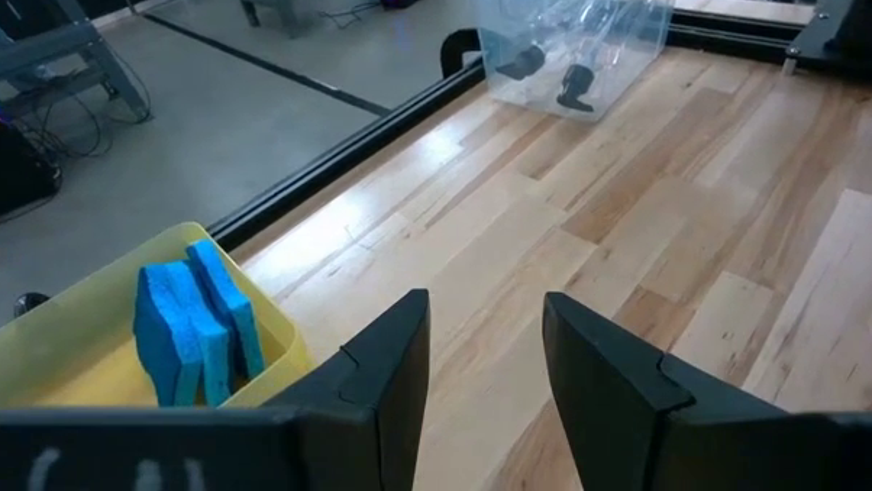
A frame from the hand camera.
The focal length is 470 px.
### What forward distance along the approach axis separates the fingertips from the blue sponge at (233, 310)? Roughly is fine.
approximately 17 cm

### What's the hand-relative offset to the yellow bin at (60, 355)? Roughly is fine.
left: 31 cm; down: 15 cm; forward: 20 cm

### Relative to the gripper, how far over to the left or right is the blue sponge at (233, 310)? Roughly is fine.
left: 15 cm

